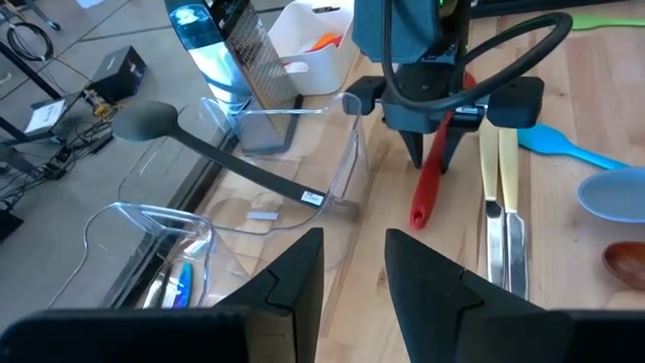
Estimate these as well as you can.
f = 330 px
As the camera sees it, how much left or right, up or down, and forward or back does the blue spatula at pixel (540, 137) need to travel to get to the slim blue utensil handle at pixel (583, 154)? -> 2.6cm right / 2.1cm down / 2.7cm back
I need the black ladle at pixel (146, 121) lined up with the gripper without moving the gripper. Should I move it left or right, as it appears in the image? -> right
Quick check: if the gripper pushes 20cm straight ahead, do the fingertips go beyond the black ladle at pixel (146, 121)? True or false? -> false
